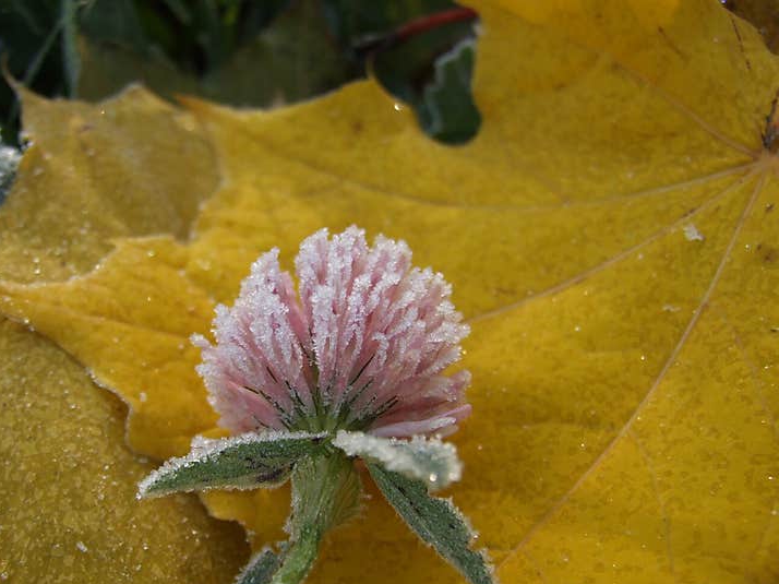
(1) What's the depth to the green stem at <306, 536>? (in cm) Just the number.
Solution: 14.0
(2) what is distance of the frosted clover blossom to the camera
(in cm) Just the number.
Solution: 14.4
